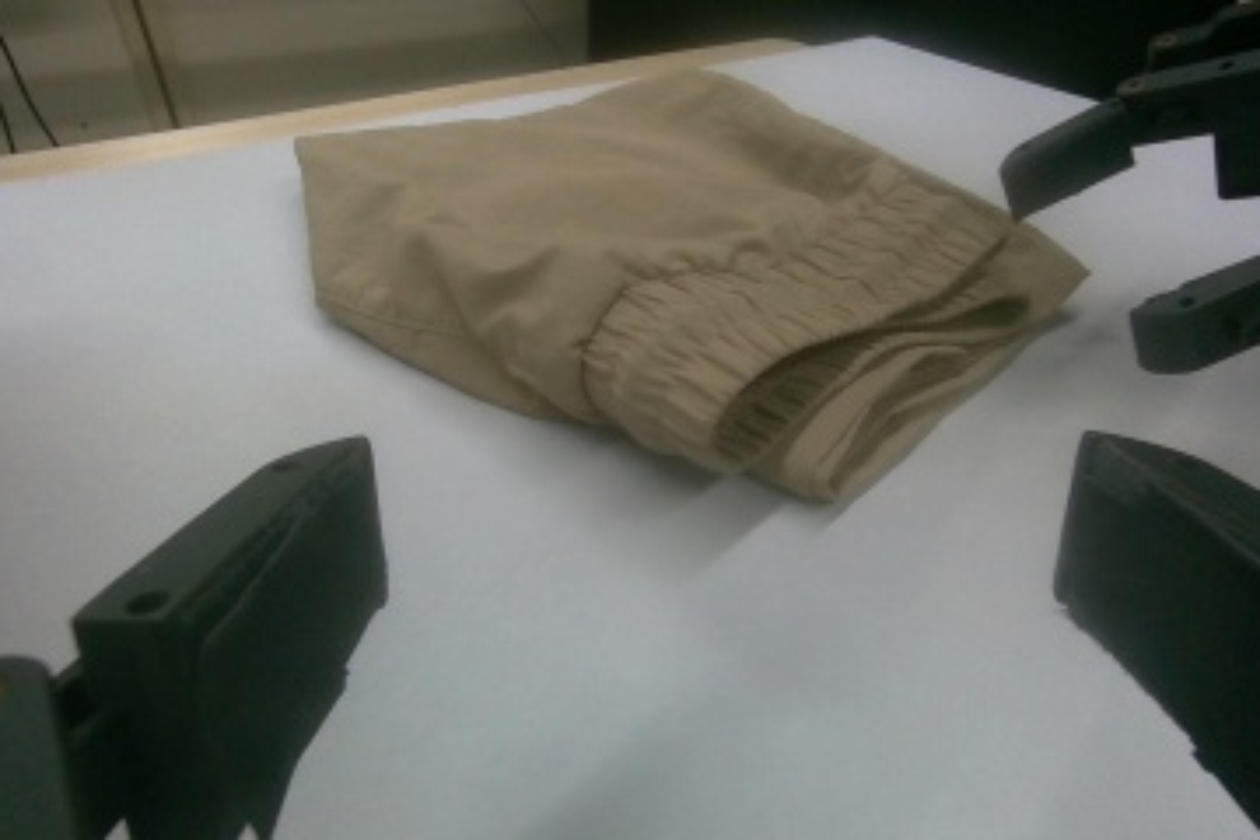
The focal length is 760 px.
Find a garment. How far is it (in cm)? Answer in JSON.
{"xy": [656, 264], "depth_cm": 22.2}
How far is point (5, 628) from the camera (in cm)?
16.3
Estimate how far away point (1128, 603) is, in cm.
8.0
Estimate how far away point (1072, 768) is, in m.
0.154
